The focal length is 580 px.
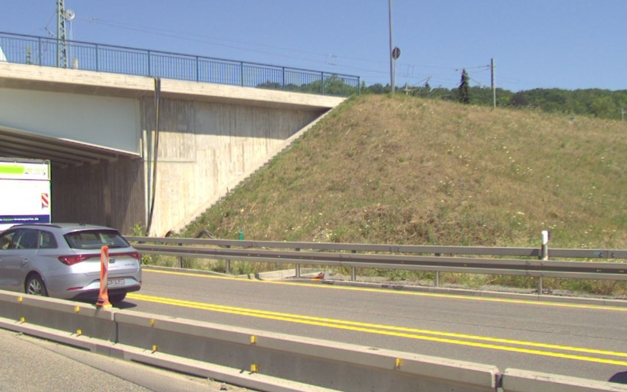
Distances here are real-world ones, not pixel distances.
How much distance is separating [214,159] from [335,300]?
18883 mm

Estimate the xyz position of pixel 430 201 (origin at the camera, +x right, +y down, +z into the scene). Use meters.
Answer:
(3.95, 0.21, 21.10)

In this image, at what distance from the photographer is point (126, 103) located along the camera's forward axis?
2710 centimetres

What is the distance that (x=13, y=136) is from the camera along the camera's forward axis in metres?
25.8

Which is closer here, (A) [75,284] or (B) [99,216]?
(A) [75,284]

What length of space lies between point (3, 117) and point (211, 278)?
1467 cm

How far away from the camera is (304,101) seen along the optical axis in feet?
103

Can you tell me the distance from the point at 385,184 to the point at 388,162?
62.8 inches

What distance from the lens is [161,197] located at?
27.3 metres

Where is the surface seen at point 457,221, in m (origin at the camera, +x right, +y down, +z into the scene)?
(4.28, 0.78, 18.68)

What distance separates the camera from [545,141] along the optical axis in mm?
32731

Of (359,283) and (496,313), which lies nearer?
(496,313)

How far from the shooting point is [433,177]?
22472mm

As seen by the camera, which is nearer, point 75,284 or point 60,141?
point 75,284

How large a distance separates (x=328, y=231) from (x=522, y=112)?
910 inches

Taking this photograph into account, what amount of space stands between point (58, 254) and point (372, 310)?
5173 millimetres

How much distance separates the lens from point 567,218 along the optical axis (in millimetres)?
21865

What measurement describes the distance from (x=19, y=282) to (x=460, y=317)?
23.4 feet

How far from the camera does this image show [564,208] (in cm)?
2291

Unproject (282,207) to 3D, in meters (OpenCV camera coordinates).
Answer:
(-1.33, 0.44, 24.06)

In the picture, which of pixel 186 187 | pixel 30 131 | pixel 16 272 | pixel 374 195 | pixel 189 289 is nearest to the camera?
pixel 16 272

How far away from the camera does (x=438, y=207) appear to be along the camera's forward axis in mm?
20839

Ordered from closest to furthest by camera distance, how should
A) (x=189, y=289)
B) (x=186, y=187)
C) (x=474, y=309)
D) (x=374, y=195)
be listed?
(x=474, y=309) → (x=189, y=289) → (x=374, y=195) → (x=186, y=187)
